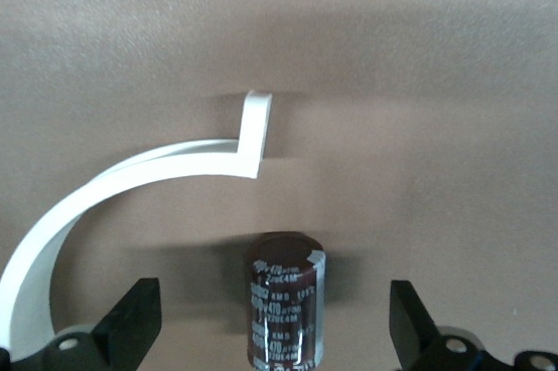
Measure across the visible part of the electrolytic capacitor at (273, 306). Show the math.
True size ≈ 2.7 cm
Opposite edges: (247, 306), (323, 306)
Size in pixels = 323 − 247 = 76 px
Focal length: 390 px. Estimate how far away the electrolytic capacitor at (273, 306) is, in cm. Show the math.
Distance = focal length × true size / size in pixels = 390 × 2.7 / 76 = 13.9 cm
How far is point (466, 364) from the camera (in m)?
0.10
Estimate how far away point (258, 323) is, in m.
0.14
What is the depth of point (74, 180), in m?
0.15
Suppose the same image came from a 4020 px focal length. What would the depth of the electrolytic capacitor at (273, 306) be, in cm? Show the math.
Distance = focal length × true size / size in pixels = 4020 × 2.7 / 76 = 142.8 cm
